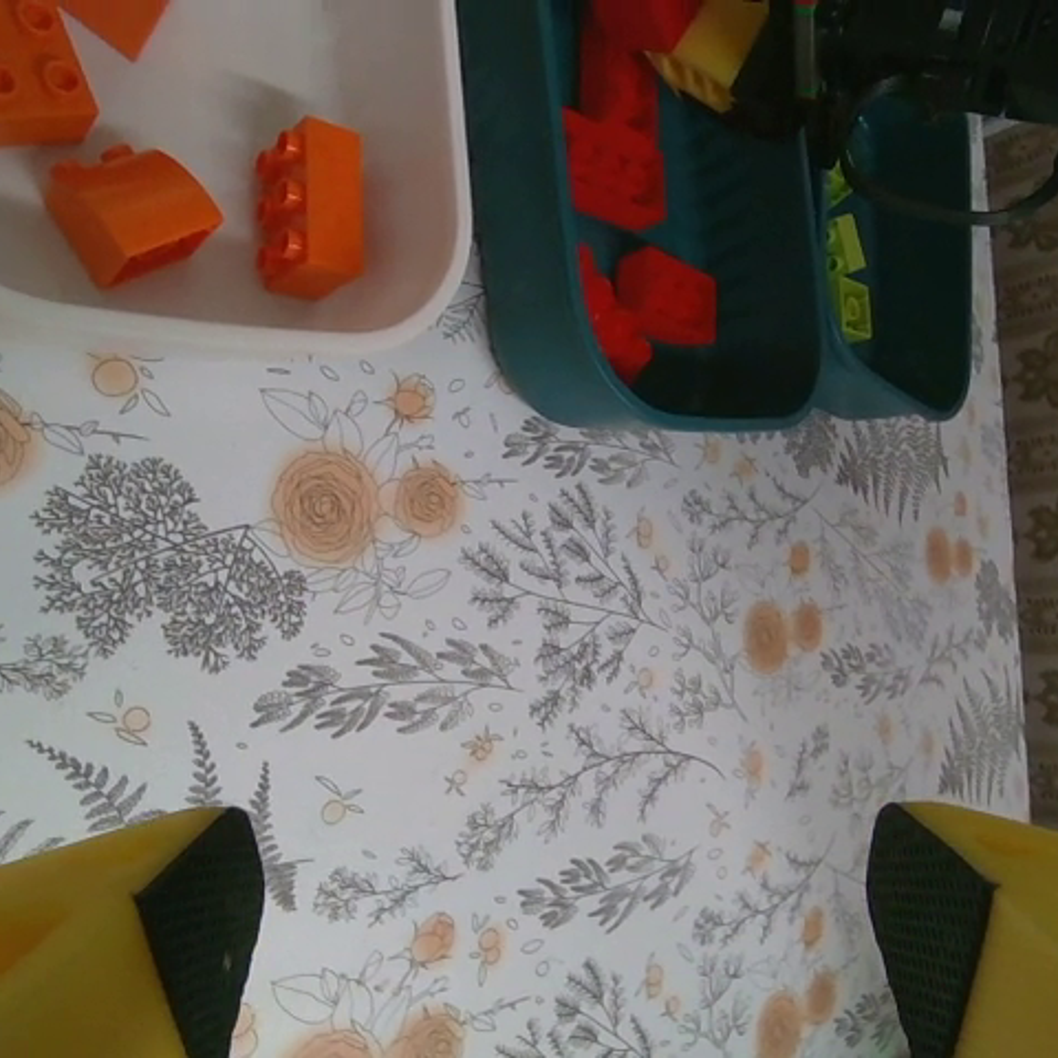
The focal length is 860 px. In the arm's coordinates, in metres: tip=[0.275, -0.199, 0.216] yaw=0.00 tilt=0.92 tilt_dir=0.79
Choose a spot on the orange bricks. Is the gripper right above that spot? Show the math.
Orange bricks: pixel (124, 208)
Spot straight below the gripper: (80, 734)
Error right in the picture: about -0.006 m, after correcting for the viewing angle (in raw pixels, the point is right of the landing spot)
Error up in the picture: about 0.143 m
Picture right, in the arm's axes = (cos(yaw), sin(yaw)) = (cos(0.00), sin(0.00)) = (1.000, 0.000)
Picture up, in the arm's axes = (-sin(yaw), cos(yaw)) = (0.000, 1.000)
Move = error right * picture right + error up * picture up = -0.006 * (1.000, 0.000) + 0.143 * (0.000, 1.000) = (-0.006, 0.143) m
New position = tip + move = (0.275, -0.199) + (-0.006, 0.143) = (0.269, -0.056) m
Distance to move = sqrt((-0.006)^2 + 0.143^2) = 0.143 m
Lined up (within 0.02 m)? 0.143 >= 0.02, so no
